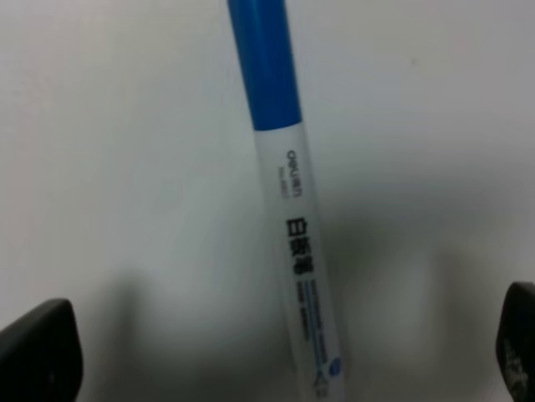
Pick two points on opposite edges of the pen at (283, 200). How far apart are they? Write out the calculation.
Physical size ≈ 1.5 cm
Endpoints: (266, 203), (315, 195)
Size in pixels = √((315 - 266)² + (203 - 195)²) = 50 px
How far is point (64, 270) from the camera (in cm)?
15.3
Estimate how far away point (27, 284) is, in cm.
15.2
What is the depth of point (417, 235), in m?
0.172
